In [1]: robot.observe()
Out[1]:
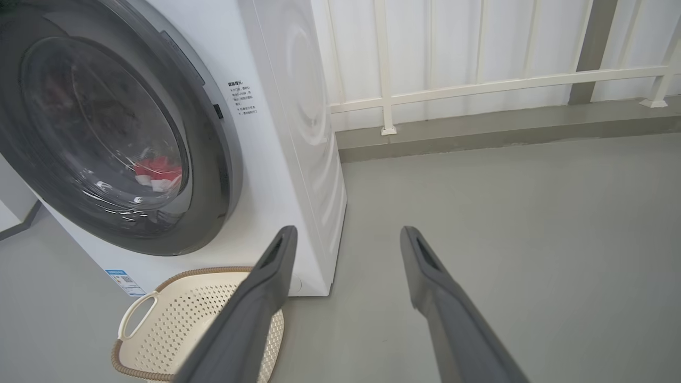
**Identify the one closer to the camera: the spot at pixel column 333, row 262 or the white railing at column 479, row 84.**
Should be the spot at pixel column 333, row 262.

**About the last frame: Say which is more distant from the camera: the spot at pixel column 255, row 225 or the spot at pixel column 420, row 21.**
I think the spot at pixel column 420, row 21.

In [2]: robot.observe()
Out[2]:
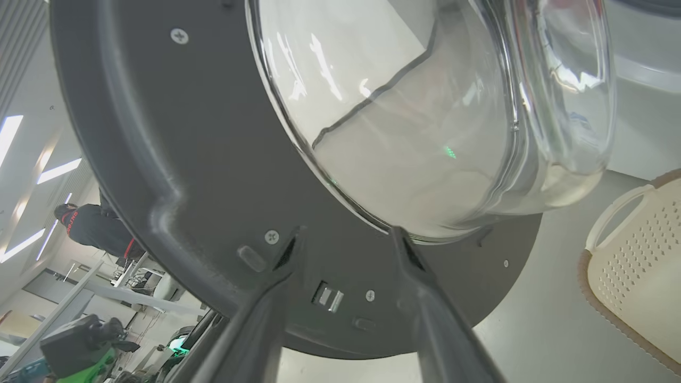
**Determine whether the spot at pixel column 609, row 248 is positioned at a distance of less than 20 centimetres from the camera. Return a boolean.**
False

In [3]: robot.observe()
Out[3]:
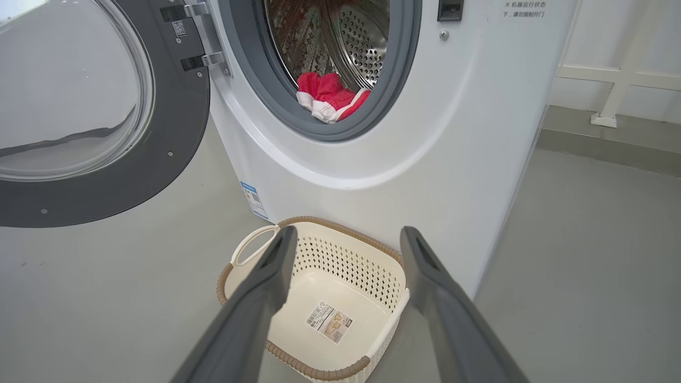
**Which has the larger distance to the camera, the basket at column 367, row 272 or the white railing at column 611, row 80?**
The white railing is the farther one.

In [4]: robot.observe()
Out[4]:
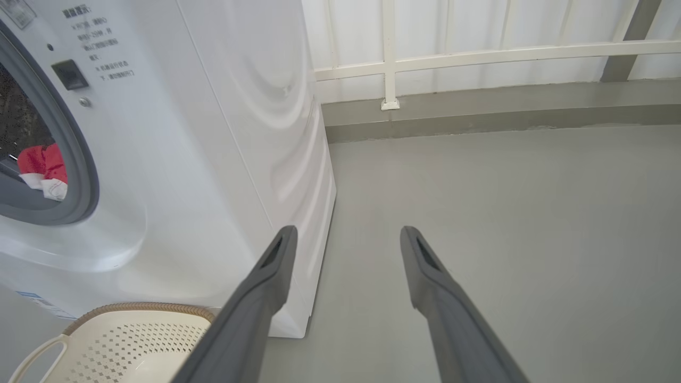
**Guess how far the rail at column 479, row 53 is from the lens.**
About 89.1 centimetres.

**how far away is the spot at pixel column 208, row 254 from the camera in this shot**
Estimated at 30.5 centimetres.

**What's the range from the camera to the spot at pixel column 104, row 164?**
25.9 centimetres or so.

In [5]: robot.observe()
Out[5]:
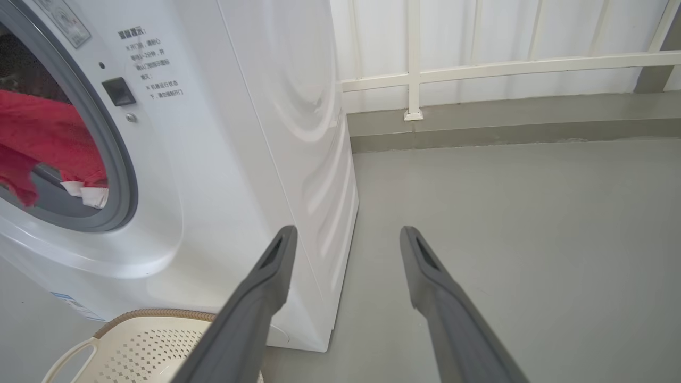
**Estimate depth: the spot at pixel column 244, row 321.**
6.4 centimetres.

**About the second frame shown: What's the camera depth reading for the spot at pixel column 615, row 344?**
Depth: 35.9 centimetres.

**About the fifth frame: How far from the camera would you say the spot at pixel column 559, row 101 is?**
It's 94.1 centimetres away.

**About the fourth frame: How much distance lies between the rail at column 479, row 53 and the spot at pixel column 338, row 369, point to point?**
roughly 102.1 centimetres

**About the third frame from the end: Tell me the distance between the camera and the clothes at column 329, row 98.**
It's 45.4 centimetres away.

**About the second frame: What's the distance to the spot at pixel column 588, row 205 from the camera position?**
Depth: 50.3 centimetres.

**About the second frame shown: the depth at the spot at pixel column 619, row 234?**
It's about 32.2 centimetres away.

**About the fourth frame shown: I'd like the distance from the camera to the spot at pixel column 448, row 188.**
72.2 centimetres or so.

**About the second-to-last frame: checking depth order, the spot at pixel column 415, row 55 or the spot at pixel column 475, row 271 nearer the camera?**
The spot at pixel column 475, row 271 is closer to the camera.

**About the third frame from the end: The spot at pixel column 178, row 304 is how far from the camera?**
56.2 centimetres, roughly.

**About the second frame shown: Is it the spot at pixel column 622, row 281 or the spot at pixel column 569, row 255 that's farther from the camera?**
I'd go with the spot at pixel column 569, row 255.

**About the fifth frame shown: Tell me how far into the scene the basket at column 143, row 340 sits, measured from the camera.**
About 44.9 centimetres.

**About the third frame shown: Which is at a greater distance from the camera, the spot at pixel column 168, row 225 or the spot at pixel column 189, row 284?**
The spot at pixel column 168, row 225, by depth.

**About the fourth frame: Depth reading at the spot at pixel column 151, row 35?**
Roughly 16.7 centimetres from the viewpoint.

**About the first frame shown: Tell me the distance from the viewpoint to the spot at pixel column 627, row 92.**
The spot at pixel column 627, row 92 sits about 107.2 centimetres away.

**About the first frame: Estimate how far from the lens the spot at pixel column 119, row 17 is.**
Roughly 28.9 centimetres.

